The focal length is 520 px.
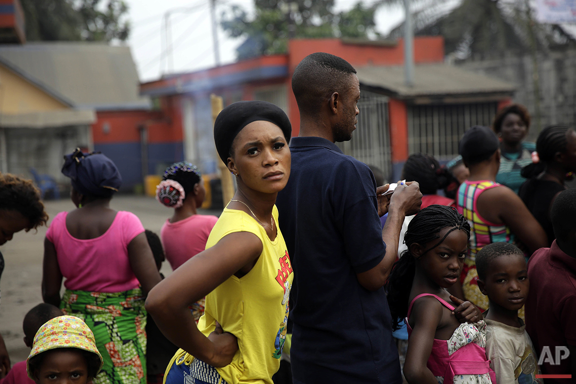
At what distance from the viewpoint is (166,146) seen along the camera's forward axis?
766 inches

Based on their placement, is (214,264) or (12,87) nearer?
(214,264)

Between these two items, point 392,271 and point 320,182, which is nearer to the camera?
point 320,182

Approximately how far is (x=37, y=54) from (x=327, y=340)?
75.1 feet

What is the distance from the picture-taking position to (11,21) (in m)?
9.59

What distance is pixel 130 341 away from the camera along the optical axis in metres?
2.96

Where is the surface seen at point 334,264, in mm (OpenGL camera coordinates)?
(177, -277, -1969)

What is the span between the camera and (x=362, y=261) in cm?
187

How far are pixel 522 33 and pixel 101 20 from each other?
21.0 metres

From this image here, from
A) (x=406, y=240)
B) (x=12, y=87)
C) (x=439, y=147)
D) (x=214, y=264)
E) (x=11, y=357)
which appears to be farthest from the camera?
(x=12, y=87)

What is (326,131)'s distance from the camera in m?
2.08

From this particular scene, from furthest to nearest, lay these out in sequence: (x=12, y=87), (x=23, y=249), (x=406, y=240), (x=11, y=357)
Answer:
(x=12, y=87) → (x=23, y=249) → (x=11, y=357) → (x=406, y=240)

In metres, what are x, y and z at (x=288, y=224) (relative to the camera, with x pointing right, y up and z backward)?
(0.00, -0.13, -2.08)

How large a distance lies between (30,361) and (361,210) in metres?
1.61

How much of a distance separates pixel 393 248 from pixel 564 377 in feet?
3.79

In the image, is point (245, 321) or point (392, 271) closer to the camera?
point (245, 321)

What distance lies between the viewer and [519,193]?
144 inches

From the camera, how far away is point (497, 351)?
2385 millimetres

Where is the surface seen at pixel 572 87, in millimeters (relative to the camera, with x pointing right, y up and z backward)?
(7708, 2822, -14000)

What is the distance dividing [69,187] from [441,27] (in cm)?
1463

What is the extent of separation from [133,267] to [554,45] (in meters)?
17.4

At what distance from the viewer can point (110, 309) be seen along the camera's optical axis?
2.96m

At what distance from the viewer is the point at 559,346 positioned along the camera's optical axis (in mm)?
2359
